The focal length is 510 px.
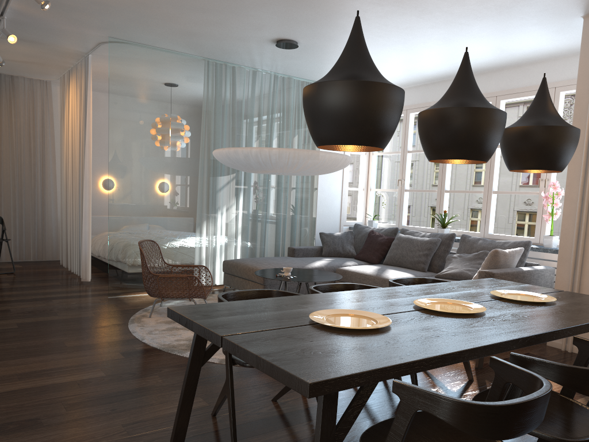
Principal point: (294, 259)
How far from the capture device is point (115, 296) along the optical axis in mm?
5736

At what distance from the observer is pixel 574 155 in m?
4.28

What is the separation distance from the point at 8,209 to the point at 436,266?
6.22 metres

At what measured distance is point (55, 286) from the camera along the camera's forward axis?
6187 millimetres

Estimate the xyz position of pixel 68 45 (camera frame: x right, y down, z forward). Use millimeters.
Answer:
(-2544, -2411, 5732)

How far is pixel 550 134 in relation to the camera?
267 cm

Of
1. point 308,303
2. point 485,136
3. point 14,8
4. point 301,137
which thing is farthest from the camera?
point 301,137

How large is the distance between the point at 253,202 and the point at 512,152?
417 centimetres

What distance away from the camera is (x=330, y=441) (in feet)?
5.23

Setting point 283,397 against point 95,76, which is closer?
point 283,397

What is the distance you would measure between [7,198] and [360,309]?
23.0ft

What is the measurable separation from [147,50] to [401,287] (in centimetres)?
414

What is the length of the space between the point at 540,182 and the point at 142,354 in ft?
14.6

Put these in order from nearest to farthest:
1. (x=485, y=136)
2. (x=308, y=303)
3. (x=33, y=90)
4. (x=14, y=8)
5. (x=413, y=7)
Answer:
(x=485, y=136)
(x=308, y=303)
(x=413, y=7)
(x=14, y=8)
(x=33, y=90)

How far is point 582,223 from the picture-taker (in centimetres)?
422

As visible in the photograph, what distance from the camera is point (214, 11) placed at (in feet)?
14.6

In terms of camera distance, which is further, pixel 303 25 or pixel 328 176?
pixel 328 176

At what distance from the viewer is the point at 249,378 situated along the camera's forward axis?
337 centimetres

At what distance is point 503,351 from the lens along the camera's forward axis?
201 centimetres

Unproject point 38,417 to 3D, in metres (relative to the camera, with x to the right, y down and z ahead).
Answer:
(-1.34, 0.83, 2.66)

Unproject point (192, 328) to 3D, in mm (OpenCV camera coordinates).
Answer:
(-422, 288, 2103)

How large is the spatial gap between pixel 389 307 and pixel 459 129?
90cm

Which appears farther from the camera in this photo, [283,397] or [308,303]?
[283,397]
